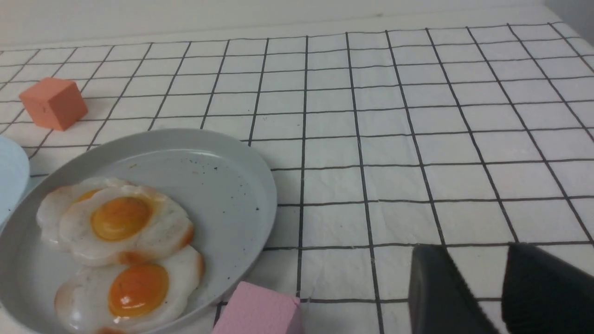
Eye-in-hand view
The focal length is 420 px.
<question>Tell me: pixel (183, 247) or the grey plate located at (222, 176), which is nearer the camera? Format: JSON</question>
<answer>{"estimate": "pixel (183, 247)"}</answer>
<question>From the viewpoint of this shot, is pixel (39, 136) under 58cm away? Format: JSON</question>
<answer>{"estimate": true}</answer>
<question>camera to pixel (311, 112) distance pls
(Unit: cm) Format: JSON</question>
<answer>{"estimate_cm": 40.1}</answer>
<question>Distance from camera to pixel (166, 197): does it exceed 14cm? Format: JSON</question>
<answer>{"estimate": true}</answer>
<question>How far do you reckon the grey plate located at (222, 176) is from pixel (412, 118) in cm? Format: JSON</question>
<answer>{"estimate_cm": 17.8}</answer>
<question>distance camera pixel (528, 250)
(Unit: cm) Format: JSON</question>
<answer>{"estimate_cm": 10.0}</answer>
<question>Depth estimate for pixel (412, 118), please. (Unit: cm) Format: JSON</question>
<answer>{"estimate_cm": 38.4}</answer>
